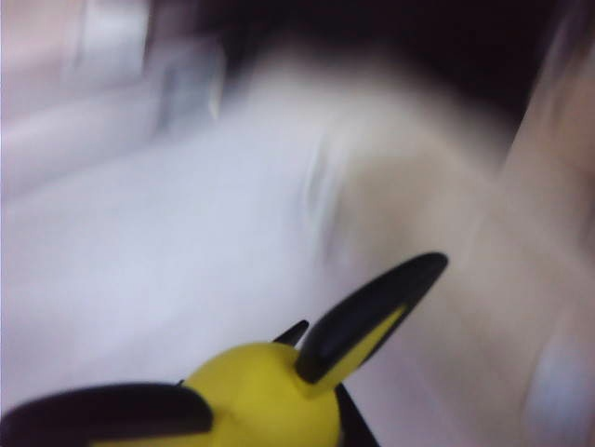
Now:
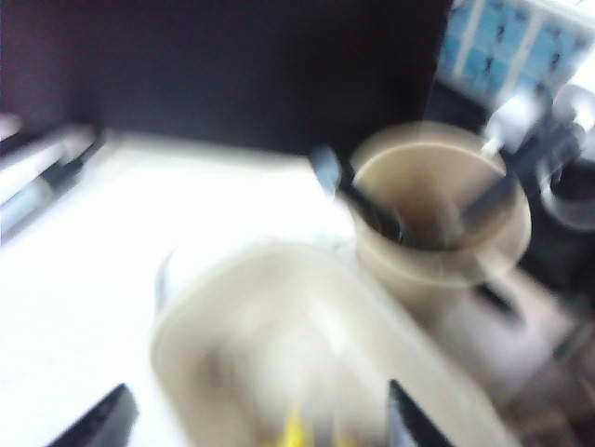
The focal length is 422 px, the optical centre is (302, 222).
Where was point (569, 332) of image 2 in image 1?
out of view
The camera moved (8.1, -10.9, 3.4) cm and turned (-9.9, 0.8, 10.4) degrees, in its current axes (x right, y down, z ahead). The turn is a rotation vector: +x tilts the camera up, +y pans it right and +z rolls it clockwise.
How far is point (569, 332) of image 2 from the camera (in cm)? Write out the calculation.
Same point in image 1: out of view, so can't triangulate
Depth ≈ 23.5 cm
